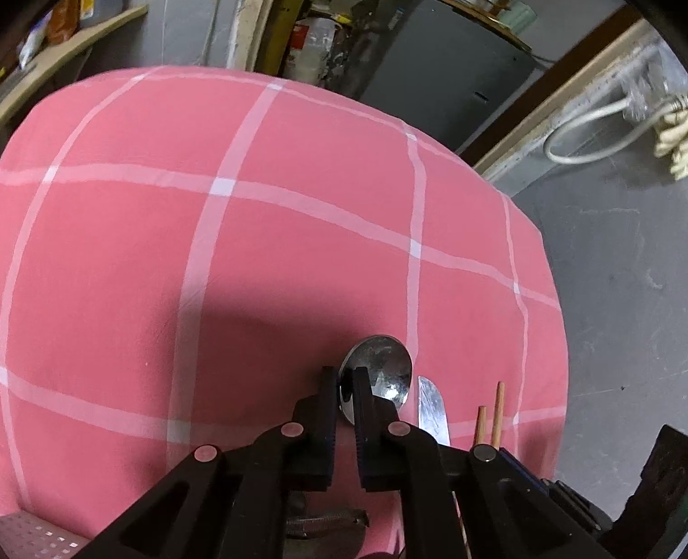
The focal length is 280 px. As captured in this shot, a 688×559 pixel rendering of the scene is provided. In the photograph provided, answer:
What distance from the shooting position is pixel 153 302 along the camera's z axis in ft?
0.277

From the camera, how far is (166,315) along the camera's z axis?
0.086 metres

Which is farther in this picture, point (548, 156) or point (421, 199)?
point (548, 156)

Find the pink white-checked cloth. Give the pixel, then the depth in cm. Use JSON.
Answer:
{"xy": [303, 243], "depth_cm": 11.7}

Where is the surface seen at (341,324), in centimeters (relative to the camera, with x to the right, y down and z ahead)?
(-0.1, 1.9, 11.8)

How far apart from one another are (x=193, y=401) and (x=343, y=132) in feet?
0.521

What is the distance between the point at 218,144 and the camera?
0.110 meters

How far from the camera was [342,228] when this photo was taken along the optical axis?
12.9 centimetres

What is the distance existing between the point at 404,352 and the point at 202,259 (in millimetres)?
92

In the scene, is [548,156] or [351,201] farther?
[548,156]

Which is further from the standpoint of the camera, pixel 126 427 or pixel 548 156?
pixel 548 156

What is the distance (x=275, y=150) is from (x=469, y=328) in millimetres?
143

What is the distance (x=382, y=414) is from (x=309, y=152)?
125 mm

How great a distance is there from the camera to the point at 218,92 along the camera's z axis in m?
0.125

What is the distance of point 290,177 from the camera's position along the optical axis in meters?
0.122

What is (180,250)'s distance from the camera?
3.63 inches

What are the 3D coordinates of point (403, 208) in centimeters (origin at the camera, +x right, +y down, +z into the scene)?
(3.4, -4.1, 15.2)

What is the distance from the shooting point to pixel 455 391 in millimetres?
133
